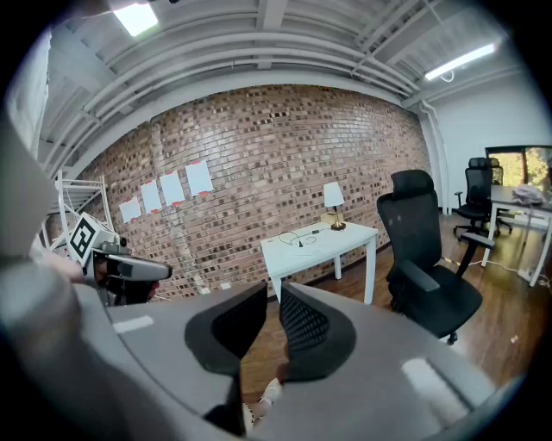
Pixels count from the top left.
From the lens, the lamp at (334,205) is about 95.1 centimeters away.
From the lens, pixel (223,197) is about 113.9 centimeters away.
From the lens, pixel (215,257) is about 119.0 centimeters away.
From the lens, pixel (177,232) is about 108.5 centimeters away.
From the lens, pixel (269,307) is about 128.2 centimeters away.
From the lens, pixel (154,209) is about 100.5 centimeters away.
